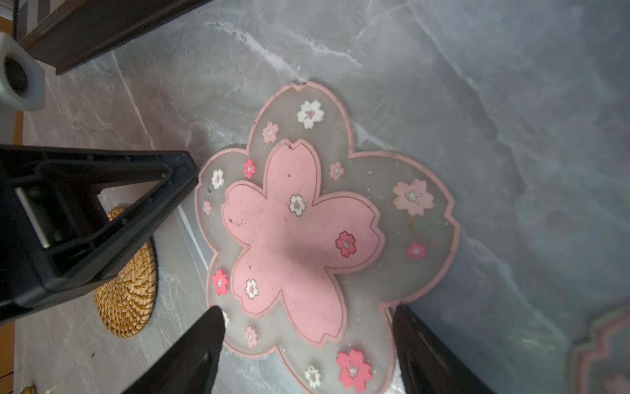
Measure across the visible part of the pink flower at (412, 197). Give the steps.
Actual size: about 1.4 cm
Endpoints: (412, 181), (414, 215)
Size in the image = sqrt((414 - 412)^2 + (215 - 181)^2) = 34 px
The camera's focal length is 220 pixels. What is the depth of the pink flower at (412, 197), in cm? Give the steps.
Depth = focal length * actual size / size in the image = 220 * 1.4 / 34 = 9.1 cm
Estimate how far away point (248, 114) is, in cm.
13.9
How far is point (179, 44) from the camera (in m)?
0.174
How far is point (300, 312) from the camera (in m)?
0.119
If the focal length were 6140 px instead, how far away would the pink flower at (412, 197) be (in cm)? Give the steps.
Depth = focal length * actual size / size in the image = 6140 * 1.4 / 34 = 252.8 cm
